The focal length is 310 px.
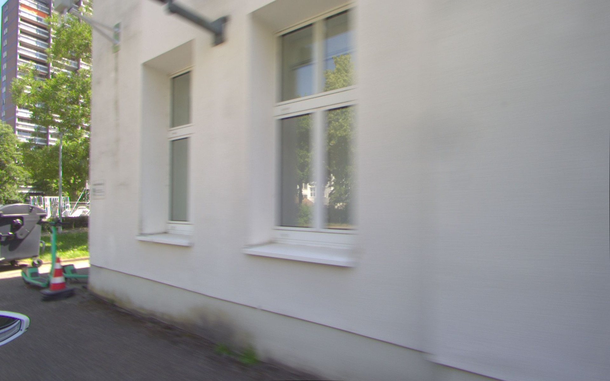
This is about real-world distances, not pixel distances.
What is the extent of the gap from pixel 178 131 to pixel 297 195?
7.31 ft

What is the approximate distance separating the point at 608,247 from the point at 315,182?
2120 millimetres

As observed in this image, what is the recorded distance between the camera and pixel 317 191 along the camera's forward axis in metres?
3.09

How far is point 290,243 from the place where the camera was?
3242 mm

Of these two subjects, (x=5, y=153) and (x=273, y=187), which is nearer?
(x=273, y=187)

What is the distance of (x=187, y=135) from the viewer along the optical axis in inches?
170

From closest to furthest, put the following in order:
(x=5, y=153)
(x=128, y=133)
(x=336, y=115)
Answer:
(x=336, y=115) < (x=128, y=133) < (x=5, y=153)

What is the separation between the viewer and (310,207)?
3.71 m

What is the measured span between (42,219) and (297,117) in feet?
24.1

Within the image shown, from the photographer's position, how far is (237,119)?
318 cm

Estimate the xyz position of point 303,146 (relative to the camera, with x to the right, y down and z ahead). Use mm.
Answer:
(-27, -578, 3778)

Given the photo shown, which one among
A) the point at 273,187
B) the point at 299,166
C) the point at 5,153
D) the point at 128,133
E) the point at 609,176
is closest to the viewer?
the point at 609,176

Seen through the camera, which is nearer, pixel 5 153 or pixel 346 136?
pixel 346 136

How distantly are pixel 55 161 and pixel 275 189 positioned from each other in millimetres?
19002

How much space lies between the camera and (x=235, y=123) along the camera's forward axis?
320 centimetres

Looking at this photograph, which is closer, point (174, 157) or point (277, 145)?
point (277, 145)

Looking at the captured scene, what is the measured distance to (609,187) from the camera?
5.09ft

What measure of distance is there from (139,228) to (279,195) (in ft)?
7.13

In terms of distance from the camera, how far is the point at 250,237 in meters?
3.06

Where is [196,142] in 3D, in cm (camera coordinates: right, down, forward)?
(-144, -69, 415)

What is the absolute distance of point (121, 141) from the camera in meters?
4.53

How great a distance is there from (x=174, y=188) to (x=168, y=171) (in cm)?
26

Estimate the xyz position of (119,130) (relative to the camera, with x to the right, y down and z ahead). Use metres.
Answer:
(-2.74, -0.94, 4.59)
